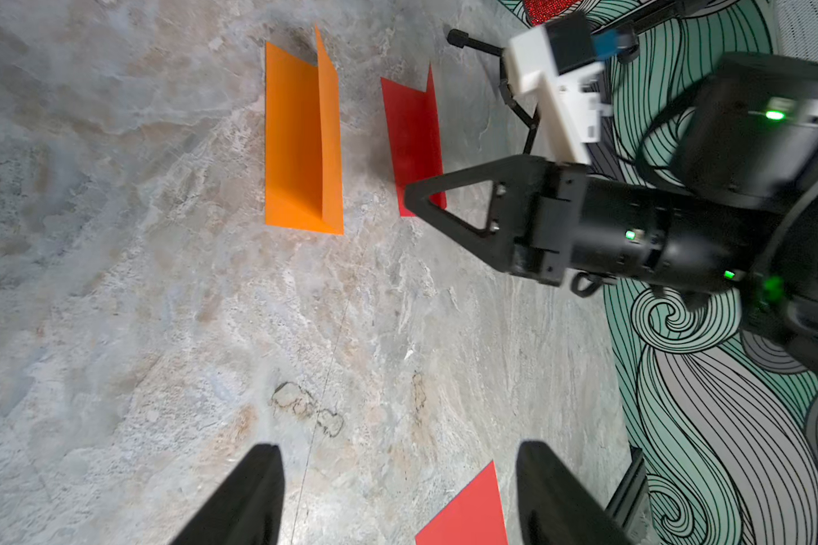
| the folded red paper at 413,136 distance from fingertips | 30 cm |
